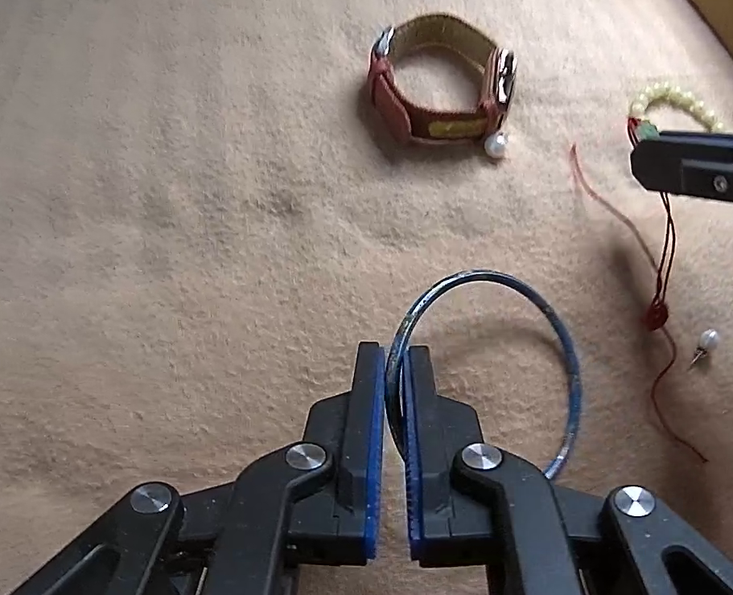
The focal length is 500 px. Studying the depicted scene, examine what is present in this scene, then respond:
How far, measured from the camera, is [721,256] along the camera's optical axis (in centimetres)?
17.2

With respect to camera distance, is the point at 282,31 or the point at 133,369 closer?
the point at 133,369

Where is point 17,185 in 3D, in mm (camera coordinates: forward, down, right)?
(164, -41, -145)

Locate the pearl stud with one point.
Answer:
[707,343]

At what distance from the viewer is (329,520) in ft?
0.247

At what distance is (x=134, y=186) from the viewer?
0.168 meters

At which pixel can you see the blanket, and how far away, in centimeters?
[66,209], 16.3 centimeters

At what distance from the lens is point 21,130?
0.172 m

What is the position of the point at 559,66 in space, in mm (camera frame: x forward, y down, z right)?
(200, -106, 90)

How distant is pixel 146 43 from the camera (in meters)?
0.190

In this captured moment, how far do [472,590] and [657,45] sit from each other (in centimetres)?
27.4

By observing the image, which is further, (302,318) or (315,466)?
(302,318)

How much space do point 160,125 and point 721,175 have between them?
7.83 inches

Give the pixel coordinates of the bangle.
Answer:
(557,338)

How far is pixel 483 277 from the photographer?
156 millimetres

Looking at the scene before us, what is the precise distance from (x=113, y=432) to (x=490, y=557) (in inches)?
4.79

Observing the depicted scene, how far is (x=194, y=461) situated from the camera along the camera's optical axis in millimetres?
141

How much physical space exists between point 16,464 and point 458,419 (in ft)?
0.484

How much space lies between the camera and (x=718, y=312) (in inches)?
6.47

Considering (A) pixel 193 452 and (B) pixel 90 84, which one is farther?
(B) pixel 90 84
